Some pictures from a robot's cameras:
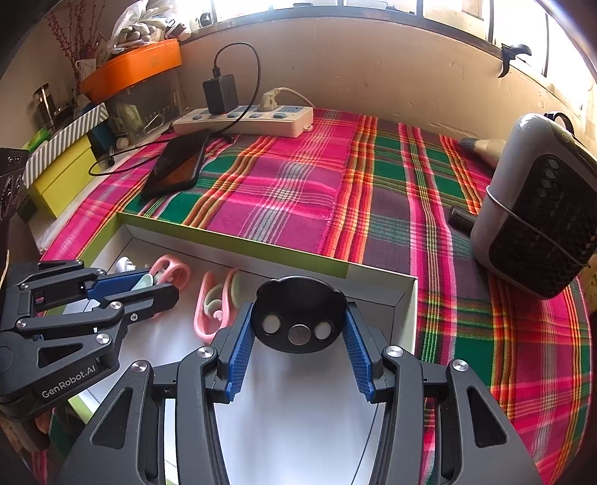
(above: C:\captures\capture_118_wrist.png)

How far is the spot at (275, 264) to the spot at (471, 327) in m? ~0.141 m.
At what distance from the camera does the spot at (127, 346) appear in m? ~0.121 m.
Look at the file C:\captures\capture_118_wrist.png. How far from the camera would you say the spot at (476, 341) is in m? ~0.111 m.
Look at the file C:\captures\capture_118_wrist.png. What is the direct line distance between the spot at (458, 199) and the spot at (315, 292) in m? ~0.207 m.
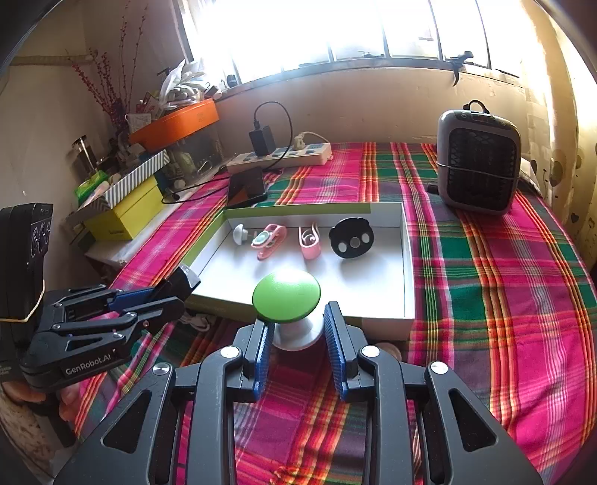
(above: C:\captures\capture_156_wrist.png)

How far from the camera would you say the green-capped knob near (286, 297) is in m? ~0.104 m.
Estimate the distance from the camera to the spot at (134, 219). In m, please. ~0.428 m.
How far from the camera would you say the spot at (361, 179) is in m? ~0.367 m.
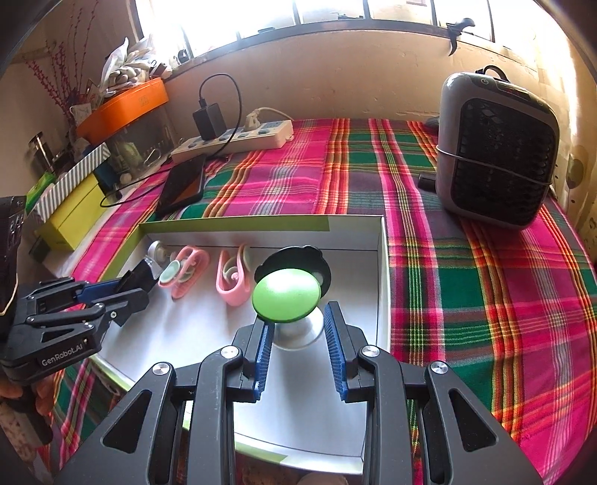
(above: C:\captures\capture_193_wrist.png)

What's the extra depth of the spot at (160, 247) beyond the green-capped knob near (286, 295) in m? ~0.091 m.
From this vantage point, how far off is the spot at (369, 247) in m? ~0.165 m.
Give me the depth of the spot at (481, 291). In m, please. ~0.127 m.
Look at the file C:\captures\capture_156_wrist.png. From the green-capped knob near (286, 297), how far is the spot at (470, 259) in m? ~0.210 m.
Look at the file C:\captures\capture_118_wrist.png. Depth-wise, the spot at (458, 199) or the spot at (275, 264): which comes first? The spot at (275, 264).
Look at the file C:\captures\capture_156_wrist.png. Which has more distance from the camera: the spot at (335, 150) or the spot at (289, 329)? The spot at (335, 150).
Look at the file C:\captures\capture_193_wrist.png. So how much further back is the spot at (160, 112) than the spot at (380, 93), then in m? ~0.075 m.
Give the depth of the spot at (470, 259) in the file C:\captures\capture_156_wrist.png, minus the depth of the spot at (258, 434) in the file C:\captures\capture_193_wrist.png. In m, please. 0.095 m.
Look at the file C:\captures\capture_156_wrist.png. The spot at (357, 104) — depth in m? ~0.479 m.
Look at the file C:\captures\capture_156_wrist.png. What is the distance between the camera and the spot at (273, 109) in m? ~0.554 m.
